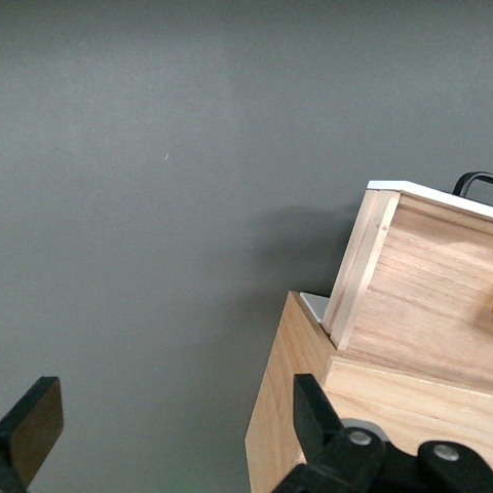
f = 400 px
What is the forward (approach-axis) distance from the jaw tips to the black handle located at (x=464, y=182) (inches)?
10.1 inches

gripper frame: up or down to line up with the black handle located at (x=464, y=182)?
Up

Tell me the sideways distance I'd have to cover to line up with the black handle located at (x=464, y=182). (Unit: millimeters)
Right 280 millimeters

